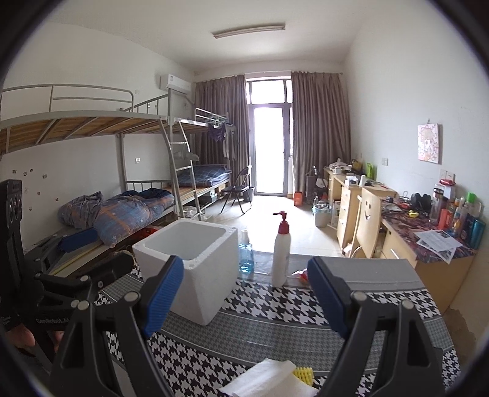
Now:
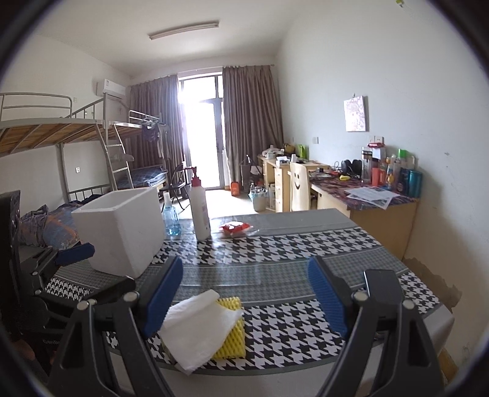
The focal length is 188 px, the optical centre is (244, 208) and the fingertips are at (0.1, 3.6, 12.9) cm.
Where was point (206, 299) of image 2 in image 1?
[284, 373]
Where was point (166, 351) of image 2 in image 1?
out of view
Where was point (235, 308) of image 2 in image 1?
[307, 380]
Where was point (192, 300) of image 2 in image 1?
[271, 373]
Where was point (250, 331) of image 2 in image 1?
out of view
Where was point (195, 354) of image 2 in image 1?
out of view
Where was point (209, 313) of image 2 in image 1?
[285, 387]
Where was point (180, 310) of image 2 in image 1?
[261, 383]
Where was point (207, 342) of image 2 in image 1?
out of view
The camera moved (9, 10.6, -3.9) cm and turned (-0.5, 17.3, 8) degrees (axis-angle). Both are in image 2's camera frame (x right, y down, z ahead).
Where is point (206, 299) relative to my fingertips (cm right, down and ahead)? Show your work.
Same point in image 1: (284, 373)
Lens distortion: too large to triangulate
Estimated depth: about 25.0 cm
Right of the camera: about -5.7 cm
Down from the camera: about 13.5 cm
Offset = (right, down, depth) - fingertips = (-5.7, 13.5, 25.0) - (0.1, 3.6, 12.9) = (-5.8, 9.9, 12.1) cm
Between the fingers? no
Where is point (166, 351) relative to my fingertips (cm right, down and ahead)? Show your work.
Same point in image 1: out of view, so can't triangulate
Estimated depth: about 17.1 cm
Right of the camera: about -9.9 cm
Down from the camera: about 18.2 cm
Offset = (right, down, depth) - fingertips = (-9.9, 18.2, 17.1) - (0.1, 3.6, 12.9) = (-10.0, 14.6, 4.2) cm
Between the fingers? no
